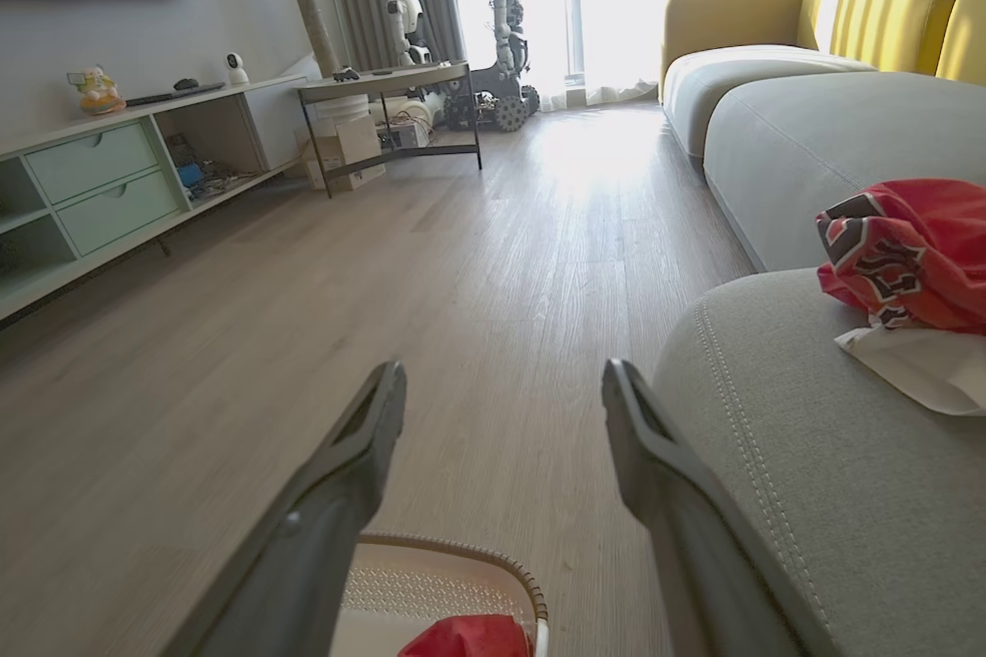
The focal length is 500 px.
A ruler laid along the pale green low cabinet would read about 351mm.
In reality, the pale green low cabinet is 149mm wide.
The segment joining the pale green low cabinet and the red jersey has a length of 1860mm.
